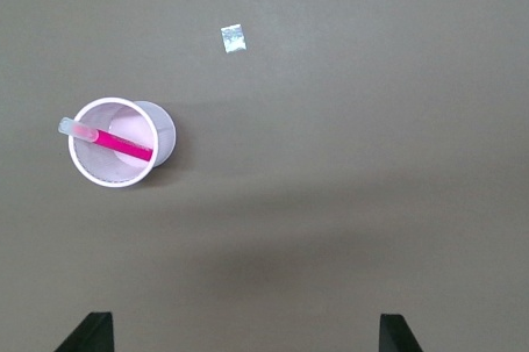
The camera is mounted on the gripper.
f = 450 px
What lateral offset separates the cup from the gripper's fingertips? In m, please. Answer in JSON. Use signs: + is right.
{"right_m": -0.116}
The pink marker is the target. How far do I shift sideways and vertically to align? In m, please. Answer in JSON. Count right and up as positive.
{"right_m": -0.186, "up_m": 0.063}
how far till the fingertips are even with the cup
In m, please. Answer in JSON.
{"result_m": 0.285}
Does the TCP fall short of the pink marker after 0.2 m along its heading? Answer in JSON.
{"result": true}
